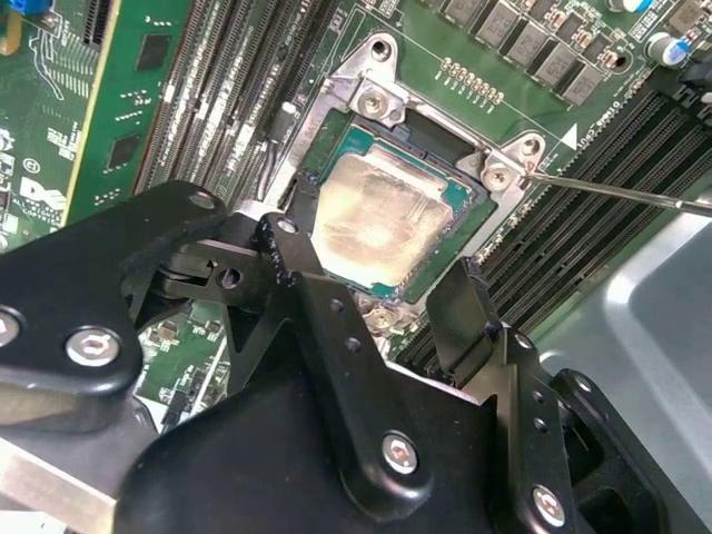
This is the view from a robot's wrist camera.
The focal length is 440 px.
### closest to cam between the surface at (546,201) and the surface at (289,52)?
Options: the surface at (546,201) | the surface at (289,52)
the surface at (289,52)

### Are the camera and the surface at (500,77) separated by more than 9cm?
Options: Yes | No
Yes

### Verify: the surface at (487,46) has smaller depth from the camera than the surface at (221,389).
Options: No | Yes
Yes

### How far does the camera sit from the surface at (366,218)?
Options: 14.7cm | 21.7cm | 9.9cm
14.7cm

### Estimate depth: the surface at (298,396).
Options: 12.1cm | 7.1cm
7.1cm

